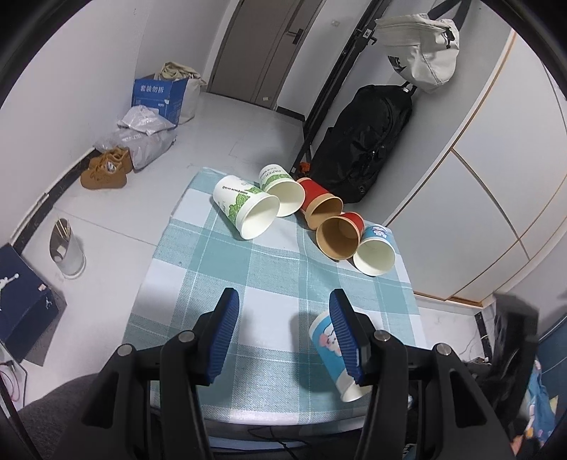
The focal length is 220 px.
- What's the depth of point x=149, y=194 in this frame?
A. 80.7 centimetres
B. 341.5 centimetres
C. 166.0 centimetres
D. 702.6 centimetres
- A
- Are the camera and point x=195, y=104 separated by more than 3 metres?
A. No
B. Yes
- A
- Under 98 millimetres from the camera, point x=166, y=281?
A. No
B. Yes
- A
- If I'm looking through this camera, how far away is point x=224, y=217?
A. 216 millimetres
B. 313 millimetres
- B
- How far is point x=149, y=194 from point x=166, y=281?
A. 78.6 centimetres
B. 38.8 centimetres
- A
